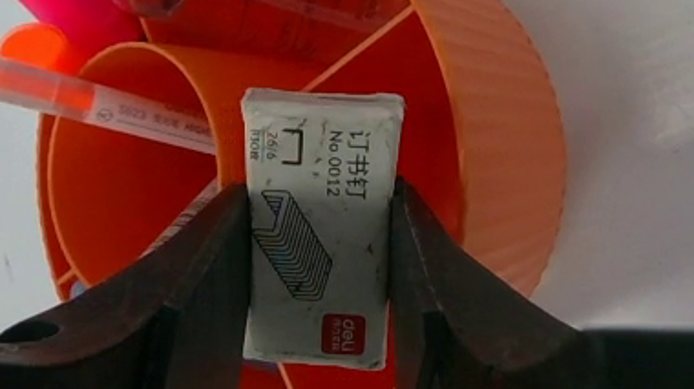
end effector lateral offset to the round orange container near [484, 157]: right 0.035 meters
the round orange container near [484, 157] along-axis offset from the gripper tips: 0.011 meters
